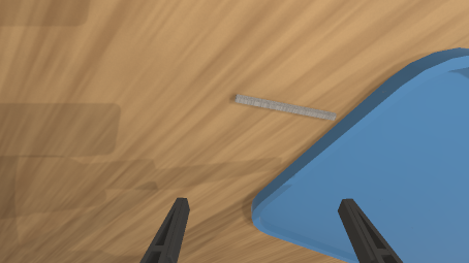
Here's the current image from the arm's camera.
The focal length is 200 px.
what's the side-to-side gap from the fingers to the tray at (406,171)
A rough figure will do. 11 centimeters to the right or so.
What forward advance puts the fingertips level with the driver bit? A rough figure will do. 3 centimeters in the pointing direction.
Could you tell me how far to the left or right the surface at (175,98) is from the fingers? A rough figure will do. Just about 5 centimeters to the left.
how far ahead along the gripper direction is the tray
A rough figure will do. Something like 4 centimeters.
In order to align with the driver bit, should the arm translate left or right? Right, that's it.
